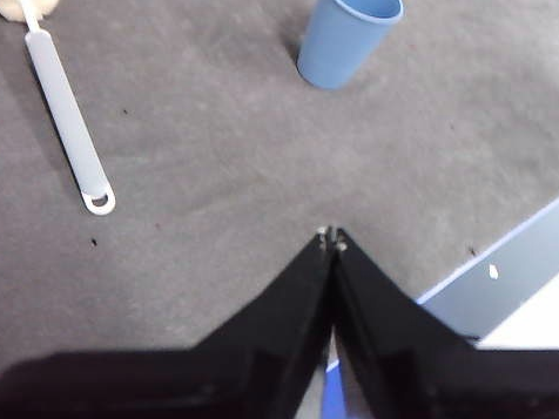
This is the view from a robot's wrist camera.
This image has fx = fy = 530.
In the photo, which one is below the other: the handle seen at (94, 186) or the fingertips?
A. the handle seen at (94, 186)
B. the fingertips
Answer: B
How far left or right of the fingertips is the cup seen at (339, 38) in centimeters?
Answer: Right by 0.8cm
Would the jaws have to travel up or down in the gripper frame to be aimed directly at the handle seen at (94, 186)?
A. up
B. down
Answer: B
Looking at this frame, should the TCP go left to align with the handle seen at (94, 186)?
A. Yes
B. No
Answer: A
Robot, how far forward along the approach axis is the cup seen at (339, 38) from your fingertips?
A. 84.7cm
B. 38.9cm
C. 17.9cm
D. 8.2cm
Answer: B
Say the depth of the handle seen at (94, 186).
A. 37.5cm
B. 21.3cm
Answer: A
